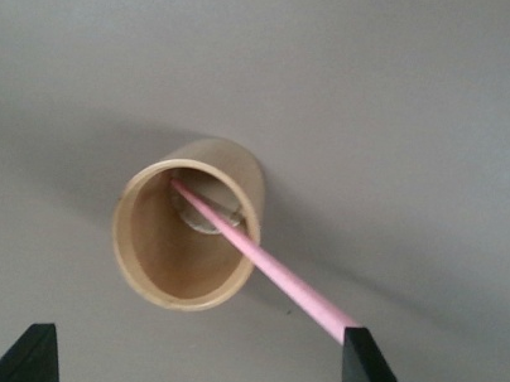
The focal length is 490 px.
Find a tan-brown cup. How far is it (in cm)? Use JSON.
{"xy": [191, 236], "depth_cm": 35.9}
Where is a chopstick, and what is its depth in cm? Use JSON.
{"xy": [266, 265], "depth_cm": 22.9}
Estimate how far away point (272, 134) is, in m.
0.372
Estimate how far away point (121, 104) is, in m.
0.377
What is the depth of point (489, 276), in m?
0.377
